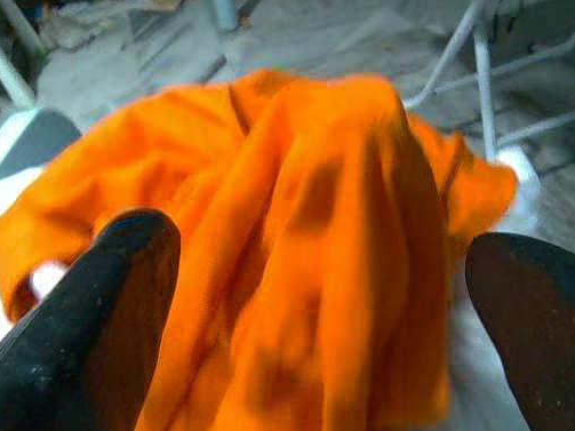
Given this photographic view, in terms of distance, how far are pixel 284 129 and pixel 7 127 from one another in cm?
32.5

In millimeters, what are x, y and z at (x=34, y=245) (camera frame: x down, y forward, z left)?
(15, 231, 126)

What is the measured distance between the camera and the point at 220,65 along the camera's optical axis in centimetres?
159.5

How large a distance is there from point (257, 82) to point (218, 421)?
0.234 meters

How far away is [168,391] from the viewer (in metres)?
0.176

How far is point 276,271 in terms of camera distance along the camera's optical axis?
6.22 inches

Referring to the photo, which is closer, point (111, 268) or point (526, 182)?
point (111, 268)

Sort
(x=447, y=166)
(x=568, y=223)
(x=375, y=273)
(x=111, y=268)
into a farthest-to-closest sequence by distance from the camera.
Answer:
1. (x=568, y=223)
2. (x=447, y=166)
3. (x=375, y=273)
4. (x=111, y=268)

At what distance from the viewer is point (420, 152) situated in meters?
0.169

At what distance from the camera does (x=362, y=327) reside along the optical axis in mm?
146

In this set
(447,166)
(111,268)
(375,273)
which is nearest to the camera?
(111,268)

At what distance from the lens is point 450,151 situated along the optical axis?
27.0 centimetres

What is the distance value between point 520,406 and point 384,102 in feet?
0.361

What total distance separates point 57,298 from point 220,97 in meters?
0.224

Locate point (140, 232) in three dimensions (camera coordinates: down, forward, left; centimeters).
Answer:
(0.3, 8.7, 2.8)

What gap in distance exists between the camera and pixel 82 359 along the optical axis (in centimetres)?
5.9

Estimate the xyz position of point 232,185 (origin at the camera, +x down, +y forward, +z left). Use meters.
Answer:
(-0.012, 0.183, 0.022)

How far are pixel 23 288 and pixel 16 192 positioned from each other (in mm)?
134

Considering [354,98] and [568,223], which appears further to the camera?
[568,223]

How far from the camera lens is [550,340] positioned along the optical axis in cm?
7.2

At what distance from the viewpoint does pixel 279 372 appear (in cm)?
15.9

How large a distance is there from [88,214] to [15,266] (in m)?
0.050
